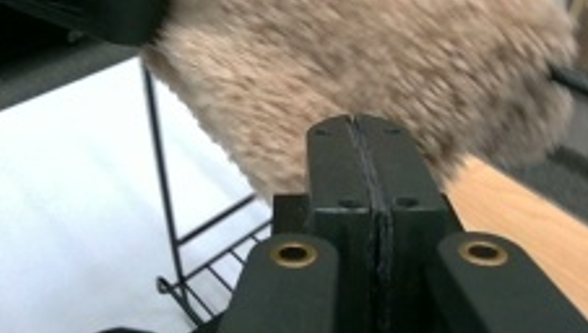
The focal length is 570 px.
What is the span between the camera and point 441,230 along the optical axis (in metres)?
0.080

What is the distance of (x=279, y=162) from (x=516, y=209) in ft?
1.229

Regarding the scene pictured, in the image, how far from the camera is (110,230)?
0.410 m

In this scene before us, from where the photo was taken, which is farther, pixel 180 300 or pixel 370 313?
pixel 180 300

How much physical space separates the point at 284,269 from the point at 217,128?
92mm

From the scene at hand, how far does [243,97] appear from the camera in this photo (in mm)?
149

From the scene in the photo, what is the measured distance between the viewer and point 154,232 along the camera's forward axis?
41.0cm

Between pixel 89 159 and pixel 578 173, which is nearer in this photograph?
pixel 89 159

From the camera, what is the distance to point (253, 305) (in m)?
0.063

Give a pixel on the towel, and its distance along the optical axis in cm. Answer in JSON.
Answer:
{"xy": [339, 9], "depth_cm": 14.2}

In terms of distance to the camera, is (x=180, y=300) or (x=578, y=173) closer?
(x=180, y=300)

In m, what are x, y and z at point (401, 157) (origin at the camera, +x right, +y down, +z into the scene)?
(0.018, -0.002, 0.096)

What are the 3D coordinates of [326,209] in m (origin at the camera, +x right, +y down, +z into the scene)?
(0.005, 0.006, 0.080)

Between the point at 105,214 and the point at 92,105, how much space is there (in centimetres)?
13.5

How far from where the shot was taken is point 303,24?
0.146 meters

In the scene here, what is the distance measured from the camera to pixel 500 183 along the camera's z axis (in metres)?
0.480

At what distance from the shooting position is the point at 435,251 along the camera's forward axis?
7.3 centimetres

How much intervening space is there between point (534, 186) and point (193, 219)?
3.606 feet
